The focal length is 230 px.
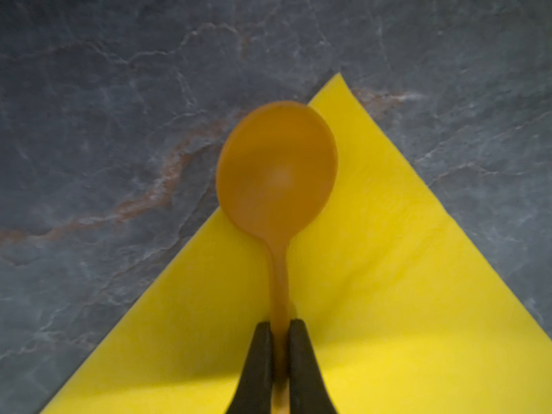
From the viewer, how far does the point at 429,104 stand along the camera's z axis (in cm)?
9.1

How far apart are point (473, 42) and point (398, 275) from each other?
3.55 inches

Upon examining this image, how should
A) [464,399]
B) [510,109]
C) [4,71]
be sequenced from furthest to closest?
[464,399] > [510,109] > [4,71]

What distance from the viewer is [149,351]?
9.3 cm

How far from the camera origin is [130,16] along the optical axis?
74mm

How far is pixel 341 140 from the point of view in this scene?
0.290ft

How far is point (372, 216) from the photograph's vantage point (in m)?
0.095

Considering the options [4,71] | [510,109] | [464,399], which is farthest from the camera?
[464,399]

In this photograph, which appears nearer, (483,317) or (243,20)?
(243,20)

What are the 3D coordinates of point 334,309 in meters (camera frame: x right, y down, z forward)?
(0.025, 0.041, 0.100)

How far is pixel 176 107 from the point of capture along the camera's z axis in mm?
80

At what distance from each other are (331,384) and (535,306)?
106 millimetres

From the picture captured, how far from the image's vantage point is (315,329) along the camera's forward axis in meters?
0.100

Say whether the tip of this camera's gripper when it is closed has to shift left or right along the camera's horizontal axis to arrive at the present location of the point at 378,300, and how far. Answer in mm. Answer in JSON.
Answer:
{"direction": "right", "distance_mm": 46}

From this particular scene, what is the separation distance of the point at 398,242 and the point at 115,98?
118mm

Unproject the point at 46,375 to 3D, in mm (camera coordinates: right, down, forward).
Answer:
(-90, 61, 91)

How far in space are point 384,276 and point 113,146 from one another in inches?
4.51

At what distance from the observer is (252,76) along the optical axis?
8.1cm

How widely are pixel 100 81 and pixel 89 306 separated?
2.99 inches

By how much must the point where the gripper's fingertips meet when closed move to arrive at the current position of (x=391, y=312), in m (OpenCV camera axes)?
(0.052, -0.006, 0.009)

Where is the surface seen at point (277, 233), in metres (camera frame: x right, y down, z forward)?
(0.001, 0.009, 0.083)

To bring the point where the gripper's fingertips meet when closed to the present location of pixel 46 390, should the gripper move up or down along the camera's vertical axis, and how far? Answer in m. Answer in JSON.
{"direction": "down", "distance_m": 0.018}

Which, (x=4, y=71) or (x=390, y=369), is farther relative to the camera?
(x=390, y=369)

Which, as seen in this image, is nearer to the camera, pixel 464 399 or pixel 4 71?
pixel 4 71

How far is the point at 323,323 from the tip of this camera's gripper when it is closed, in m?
0.023

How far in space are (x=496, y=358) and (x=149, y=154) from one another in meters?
0.179

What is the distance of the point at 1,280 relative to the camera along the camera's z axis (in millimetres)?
83
